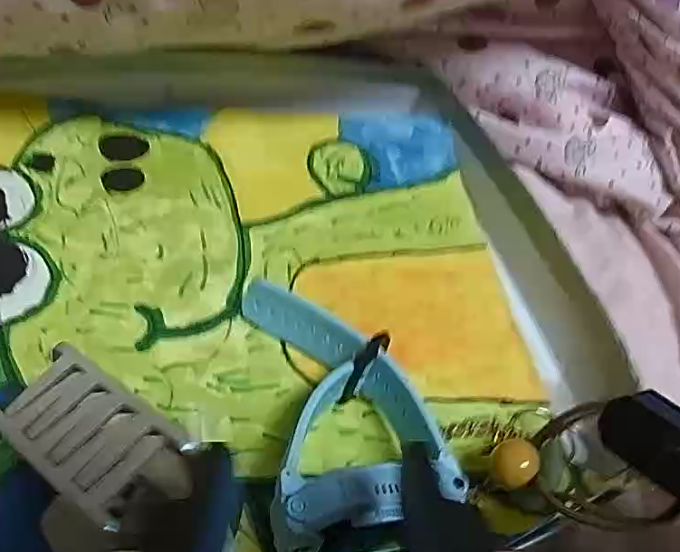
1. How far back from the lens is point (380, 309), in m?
Around 0.225 m
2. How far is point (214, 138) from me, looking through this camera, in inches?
Around 10.1 in
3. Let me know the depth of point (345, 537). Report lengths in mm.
Around 137 mm
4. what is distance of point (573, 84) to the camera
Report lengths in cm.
Around 31.2 cm
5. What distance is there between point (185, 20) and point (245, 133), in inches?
Around 3.1 in
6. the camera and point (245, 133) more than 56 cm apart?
Nope
